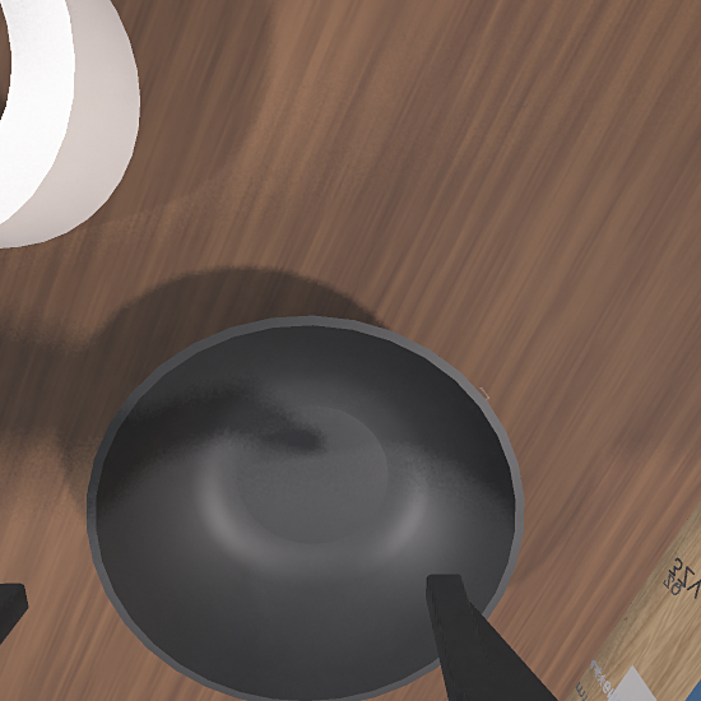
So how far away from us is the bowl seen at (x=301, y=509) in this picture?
21.7 centimetres
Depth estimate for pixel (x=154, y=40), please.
17.8 centimetres
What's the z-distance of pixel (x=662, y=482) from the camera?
22.4 centimetres
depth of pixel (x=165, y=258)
19.5 centimetres
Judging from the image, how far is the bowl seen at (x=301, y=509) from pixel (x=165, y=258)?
11.2 centimetres
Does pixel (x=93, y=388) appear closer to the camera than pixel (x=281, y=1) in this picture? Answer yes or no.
no
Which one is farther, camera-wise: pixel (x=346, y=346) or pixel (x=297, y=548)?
pixel (x=297, y=548)
